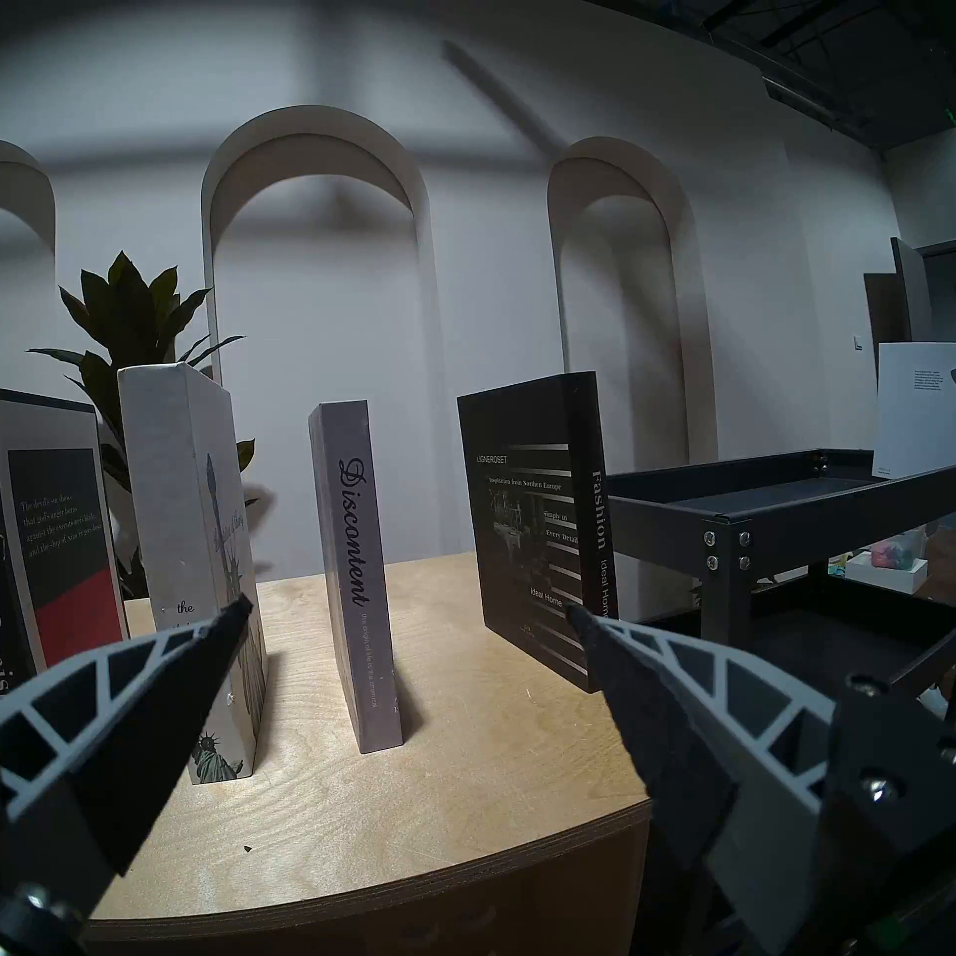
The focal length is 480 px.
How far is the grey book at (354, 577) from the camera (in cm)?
32.5
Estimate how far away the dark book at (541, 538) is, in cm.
40.6
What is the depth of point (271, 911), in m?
0.200
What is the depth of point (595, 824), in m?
0.241
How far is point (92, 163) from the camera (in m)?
1.369
